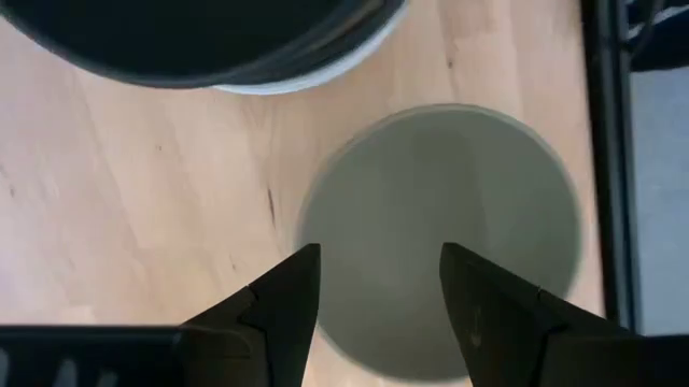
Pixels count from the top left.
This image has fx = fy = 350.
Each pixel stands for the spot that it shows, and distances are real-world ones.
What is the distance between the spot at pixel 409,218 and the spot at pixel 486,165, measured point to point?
0.060 metres
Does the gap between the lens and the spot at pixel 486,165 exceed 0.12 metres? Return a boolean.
true
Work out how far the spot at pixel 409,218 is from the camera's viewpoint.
0.239 metres
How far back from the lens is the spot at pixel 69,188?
0.236 metres
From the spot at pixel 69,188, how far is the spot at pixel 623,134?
0.395 metres
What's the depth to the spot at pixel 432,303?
0.225 metres
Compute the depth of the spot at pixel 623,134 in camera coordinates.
0.252 metres
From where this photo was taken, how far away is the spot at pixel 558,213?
0.197 metres
